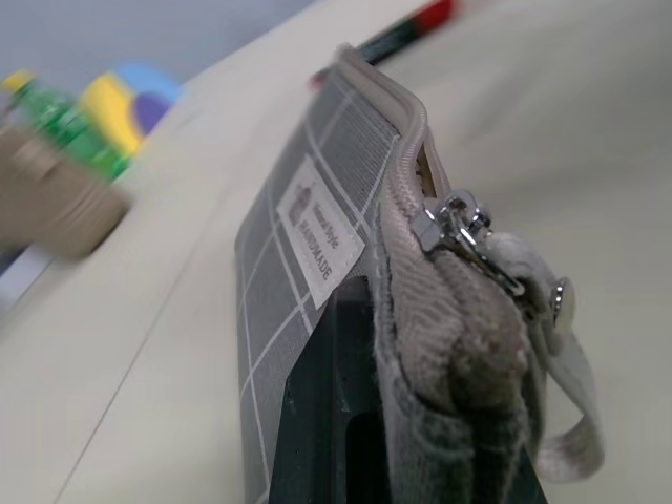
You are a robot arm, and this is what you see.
When you look at this picture and think about how far things are from the camera, which would you say is nearer, the spot at column 41, row 97 or the red marker at pixel column 404, row 32? -> The red marker at pixel column 404, row 32.
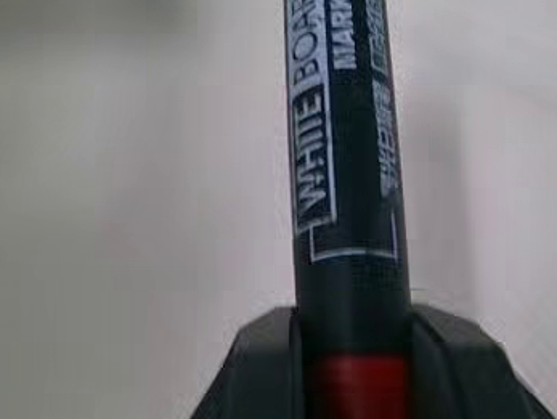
When you look at this picture and think about how far things are from the camera, which would you say is nearer, the spot at column 374, row 28 or the spot at column 483, row 209? -> The spot at column 374, row 28.
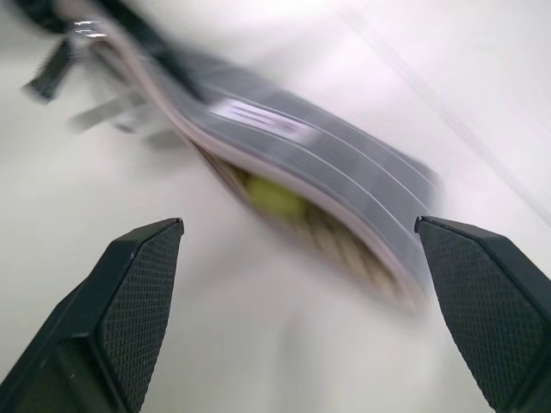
When you look at this picture and think about how far things are from the camera, which would you say is nearer, the yellow highlighter at pixel column 271, row 194 or the spot at column 146, row 273? -> The spot at column 146, row 273.
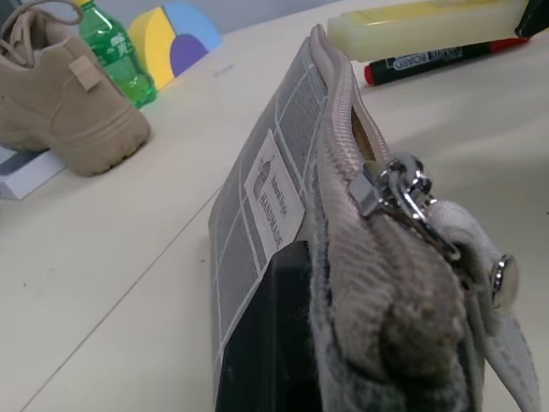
When you look at this picture and think about how far things are from the camera, which would you say is nearer, the spot at column 297, row 124 or the spot at column 150, row 372? -> The spot at column 297, row 124.
